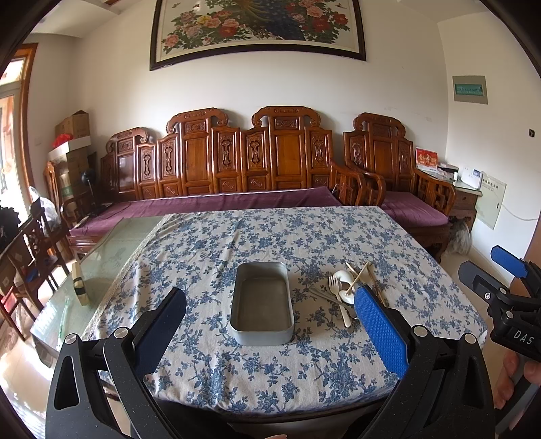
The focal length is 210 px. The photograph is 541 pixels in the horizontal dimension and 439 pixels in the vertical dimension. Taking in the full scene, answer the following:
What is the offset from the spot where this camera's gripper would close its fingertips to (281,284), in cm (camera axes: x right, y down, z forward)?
(2.9, 10.6, 39.1)

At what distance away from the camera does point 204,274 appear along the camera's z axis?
56.4 centimetres

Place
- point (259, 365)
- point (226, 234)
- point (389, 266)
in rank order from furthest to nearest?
point (226, 234), point (389, 266), point (259, 365)

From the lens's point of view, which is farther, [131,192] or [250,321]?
[131,192]

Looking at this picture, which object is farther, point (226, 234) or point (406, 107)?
point (406, 107)

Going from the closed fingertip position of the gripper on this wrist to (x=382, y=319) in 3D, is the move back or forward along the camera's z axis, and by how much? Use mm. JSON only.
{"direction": "back", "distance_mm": 48}

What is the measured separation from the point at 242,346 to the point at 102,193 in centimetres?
199.8

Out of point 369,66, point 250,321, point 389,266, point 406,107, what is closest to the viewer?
point 250,321

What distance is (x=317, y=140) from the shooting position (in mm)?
1459

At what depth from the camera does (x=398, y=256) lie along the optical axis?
600 mm

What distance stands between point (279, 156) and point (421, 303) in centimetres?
135.1

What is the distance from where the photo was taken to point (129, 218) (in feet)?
3.019

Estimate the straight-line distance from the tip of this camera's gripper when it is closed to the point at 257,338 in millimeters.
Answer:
277

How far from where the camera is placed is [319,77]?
50.53 inches

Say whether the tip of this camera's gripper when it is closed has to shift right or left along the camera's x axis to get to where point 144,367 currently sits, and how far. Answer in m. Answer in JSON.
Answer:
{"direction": "left", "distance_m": 0.052}

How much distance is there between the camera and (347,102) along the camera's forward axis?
4.486ft

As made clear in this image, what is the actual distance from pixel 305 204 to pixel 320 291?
2.732ft

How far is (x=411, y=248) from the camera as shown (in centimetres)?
63.1

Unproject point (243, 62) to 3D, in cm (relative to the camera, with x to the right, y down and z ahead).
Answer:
(-20.7, -129.9, 122.2)

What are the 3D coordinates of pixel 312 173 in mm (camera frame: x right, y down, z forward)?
(321, -435, 1527)

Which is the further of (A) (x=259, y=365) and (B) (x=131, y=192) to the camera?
(B) (x=131, y=192)

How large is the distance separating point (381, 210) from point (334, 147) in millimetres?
832

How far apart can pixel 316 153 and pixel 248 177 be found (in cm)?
55.3

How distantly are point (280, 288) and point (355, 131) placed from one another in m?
1.473

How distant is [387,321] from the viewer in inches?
3.06

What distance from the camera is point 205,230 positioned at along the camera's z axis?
0.791m

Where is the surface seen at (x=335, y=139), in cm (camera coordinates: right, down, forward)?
(52.8, -72.3, 150.2)
